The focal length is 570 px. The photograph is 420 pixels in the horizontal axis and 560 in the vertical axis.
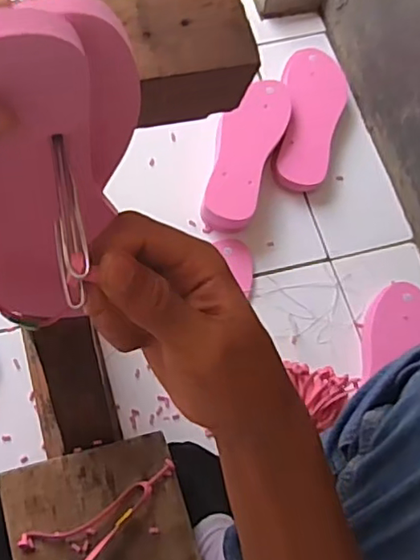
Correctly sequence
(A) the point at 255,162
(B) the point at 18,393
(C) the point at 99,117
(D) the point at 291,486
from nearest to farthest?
1. (C) the point at 99,117
2. (D) the point at 291,486
3. (B) the point at 18,393
4. (A) the point at 255,162

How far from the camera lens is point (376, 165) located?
929 millimetres

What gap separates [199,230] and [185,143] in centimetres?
15.4

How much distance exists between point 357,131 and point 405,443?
2.107 feet

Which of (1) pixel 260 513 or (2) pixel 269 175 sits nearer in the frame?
(1) pixel 260 513

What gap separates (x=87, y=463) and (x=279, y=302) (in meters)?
0.361

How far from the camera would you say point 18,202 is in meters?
0.245

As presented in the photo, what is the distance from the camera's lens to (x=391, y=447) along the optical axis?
1.346 ft

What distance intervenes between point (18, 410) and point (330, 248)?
503 mm

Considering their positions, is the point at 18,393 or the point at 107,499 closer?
the point at 107,499

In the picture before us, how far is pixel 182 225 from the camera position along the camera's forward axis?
0.847 meters

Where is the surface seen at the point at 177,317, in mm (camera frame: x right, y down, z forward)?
(-15, 15, 231)

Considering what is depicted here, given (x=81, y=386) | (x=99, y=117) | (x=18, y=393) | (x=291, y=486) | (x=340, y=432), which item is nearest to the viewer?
(x=99, y=117)

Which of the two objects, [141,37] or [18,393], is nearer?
[141,37]

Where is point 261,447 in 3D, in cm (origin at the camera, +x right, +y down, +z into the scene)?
(2.2, 7.9, 28.0)

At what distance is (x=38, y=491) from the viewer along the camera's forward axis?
0.610m

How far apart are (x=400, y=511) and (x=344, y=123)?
66.8 centimetres

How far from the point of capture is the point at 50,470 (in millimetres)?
620

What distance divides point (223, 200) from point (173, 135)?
161 mm

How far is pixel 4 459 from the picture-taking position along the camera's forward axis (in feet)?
2.293

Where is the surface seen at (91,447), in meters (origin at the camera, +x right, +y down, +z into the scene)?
(-0.141, 0.192, 0.641)

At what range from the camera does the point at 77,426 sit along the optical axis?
61.9cm

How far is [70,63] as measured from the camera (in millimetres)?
196
